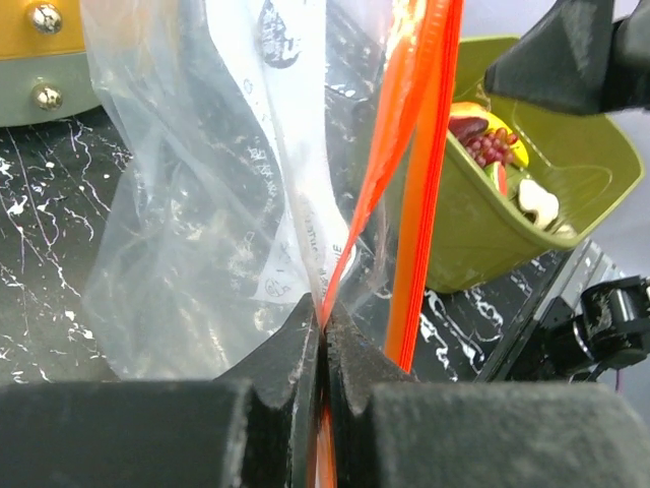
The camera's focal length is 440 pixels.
Checking: how far is point (429, 154) from point (113, 153) (metres)? Answer: 0.432
ok so point (113, 153) and point (429, 154), which one is further away from the camera in this shot Answer: point (113, 153)
For this image, determine the depth of point (457, 121). [metres] Answer: 0.623
